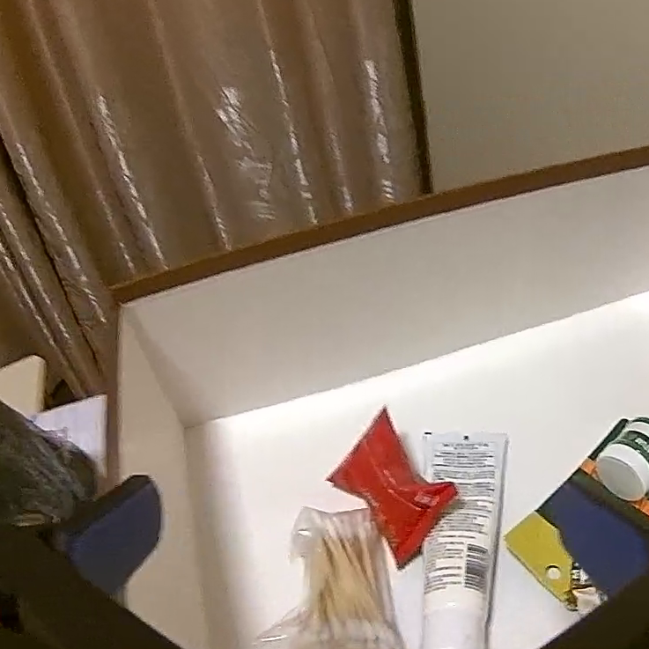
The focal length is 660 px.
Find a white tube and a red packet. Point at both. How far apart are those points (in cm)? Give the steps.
White tube: at (464, 538), depth ≈ 29.4 cm
Red packet: at (389, 485), depth ≈ 31.3 cm
Offset across the image ≈ 4.1 cm
Depth offset = 31.3 − 29.4 = 1.9 cm
Distance = √(offset across the image² + depth offset²) = √(4.1² + 1.9²) = 4.5 cm
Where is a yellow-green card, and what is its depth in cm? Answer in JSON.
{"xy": [539, 542], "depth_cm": 30.1}
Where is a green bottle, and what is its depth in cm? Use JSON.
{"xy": [636, 454], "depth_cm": 30.0}
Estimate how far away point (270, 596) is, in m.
0.306
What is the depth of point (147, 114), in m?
1.172
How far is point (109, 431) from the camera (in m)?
0.258
